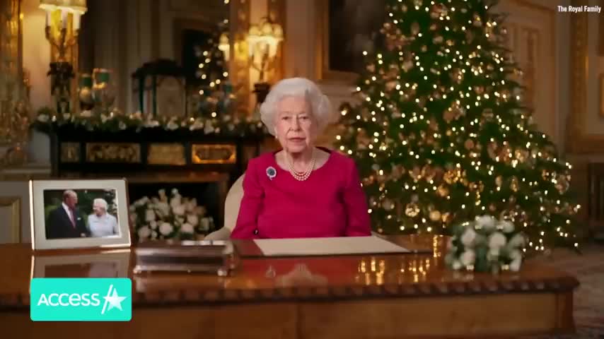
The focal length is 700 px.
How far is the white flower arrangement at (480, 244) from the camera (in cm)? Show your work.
Edges: (447, 244), (526, 244)
Actual span ≈ 17.0 cm
Span in the image = 526 - 447 = 79 px
Distance = focal length · actual span / span in the image = 700 · 17.0 / 79 = 150.6 cm
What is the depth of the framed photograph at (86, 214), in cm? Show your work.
Edges: (30, 214), (128, 214)
Actual span ≈ 25.4 cm
Span in the image = 128 - 30 = 98 px
Distance = focal length · actual span / span in the image = 700 · 25.4 / 98 = 181.4 cm
